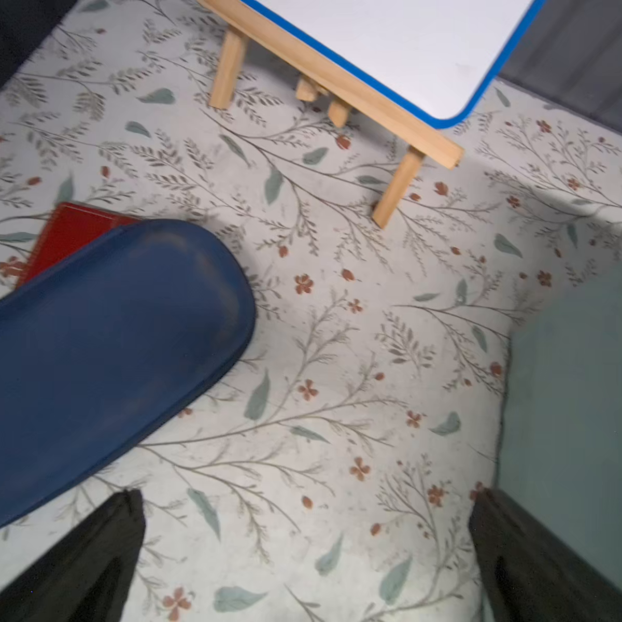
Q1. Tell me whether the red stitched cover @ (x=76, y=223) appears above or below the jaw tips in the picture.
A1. Above.

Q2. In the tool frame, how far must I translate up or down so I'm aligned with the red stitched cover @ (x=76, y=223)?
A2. Up by 29 mm.

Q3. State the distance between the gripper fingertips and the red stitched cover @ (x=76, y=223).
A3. 241 mm.

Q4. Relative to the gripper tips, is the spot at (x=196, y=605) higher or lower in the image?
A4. Lower.

